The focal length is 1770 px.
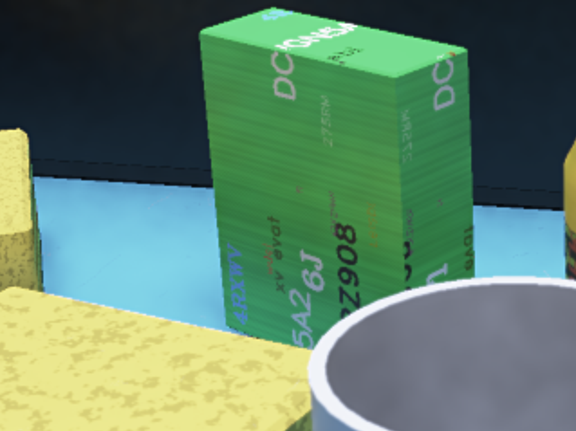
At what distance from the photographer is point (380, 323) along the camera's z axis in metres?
0.35

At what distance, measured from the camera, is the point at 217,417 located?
41.8 cm

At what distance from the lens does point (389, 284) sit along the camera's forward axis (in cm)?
46.6

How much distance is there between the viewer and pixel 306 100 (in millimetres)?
467

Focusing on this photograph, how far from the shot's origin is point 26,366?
0.45 m

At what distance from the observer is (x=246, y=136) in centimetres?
48.9
